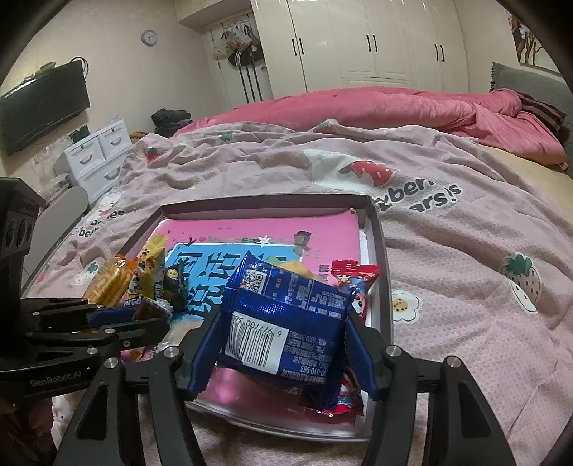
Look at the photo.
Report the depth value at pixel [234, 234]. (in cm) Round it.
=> About 26 cm.
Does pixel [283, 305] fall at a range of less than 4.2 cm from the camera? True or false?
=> false
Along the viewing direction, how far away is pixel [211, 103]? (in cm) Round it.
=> Roughly 249 cm.
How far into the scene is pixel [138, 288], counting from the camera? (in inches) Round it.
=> Roughly 6 in.
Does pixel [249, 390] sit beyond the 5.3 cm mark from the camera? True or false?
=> true
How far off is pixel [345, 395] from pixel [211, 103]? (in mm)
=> My estimate is 3397 mm.
